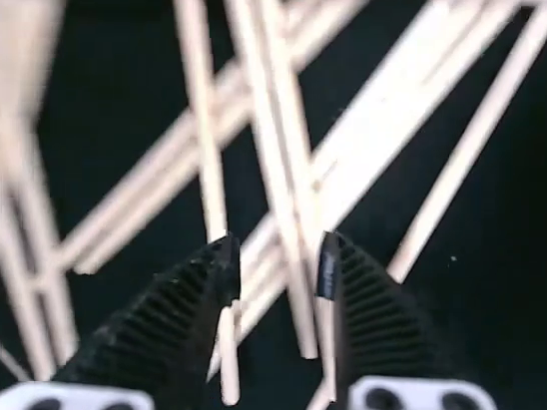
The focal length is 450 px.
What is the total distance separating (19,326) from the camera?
16.7cm

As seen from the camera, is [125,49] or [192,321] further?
[125,49]

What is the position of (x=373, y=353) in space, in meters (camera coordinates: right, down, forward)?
(0.019, 0.029, 0.089)

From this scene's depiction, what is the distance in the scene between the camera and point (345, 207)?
142 millimetres

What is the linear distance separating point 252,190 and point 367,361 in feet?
0.23

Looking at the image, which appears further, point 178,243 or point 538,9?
point 178,243

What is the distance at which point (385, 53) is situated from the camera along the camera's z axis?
0.12 m

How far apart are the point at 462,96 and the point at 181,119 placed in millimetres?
81

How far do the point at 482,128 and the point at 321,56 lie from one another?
50 millimetres

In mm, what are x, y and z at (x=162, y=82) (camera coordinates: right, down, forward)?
(-32, -35, 129)

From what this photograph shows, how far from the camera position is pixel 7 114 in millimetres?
133

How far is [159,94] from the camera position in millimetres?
130

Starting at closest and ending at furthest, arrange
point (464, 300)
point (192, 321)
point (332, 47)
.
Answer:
point (192, 321) < point (332, 47) < point (464, 300)

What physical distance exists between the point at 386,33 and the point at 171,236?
0.09 m

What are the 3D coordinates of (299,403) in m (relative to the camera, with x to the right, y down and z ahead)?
(0.010, 0.075, 0.175)

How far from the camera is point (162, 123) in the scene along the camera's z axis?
0.13 m

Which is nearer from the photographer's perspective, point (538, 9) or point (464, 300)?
point (538, 9)

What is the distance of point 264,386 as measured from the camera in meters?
0.17

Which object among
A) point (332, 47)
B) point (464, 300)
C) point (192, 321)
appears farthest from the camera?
point (464, 300)

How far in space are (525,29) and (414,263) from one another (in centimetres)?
7.5

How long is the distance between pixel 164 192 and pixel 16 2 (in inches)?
2.58

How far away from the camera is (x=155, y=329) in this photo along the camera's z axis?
9.6cm

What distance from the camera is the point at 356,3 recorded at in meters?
0.12
